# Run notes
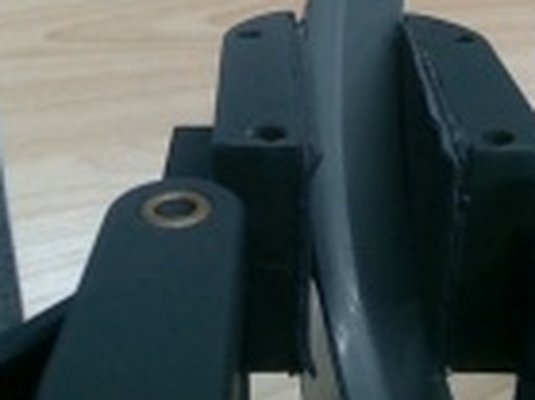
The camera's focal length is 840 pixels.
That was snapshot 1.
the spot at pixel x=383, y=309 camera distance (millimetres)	90
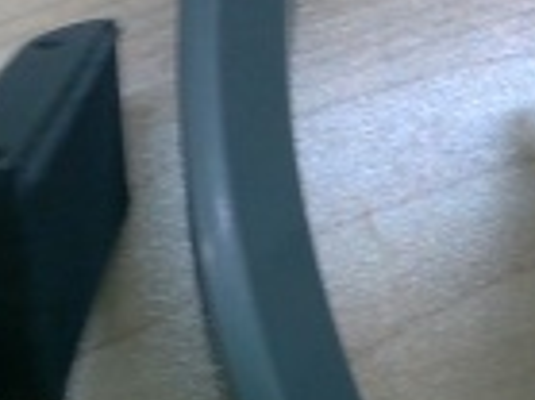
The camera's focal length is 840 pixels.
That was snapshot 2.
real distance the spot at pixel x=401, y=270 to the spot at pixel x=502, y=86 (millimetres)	29
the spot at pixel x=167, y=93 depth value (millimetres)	112
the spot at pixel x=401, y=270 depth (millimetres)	106
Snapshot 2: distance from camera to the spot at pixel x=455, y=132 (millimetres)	110
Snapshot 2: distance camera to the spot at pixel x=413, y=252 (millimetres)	106
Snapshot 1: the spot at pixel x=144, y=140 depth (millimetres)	374
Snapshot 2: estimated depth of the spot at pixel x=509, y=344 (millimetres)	104
